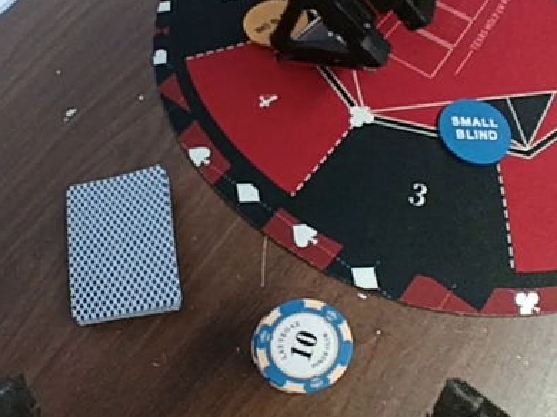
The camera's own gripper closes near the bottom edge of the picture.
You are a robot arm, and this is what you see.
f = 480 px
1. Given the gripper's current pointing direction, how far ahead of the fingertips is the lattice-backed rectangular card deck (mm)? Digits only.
145
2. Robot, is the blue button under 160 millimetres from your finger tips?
Nope
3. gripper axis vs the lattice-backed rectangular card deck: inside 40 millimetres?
Nope
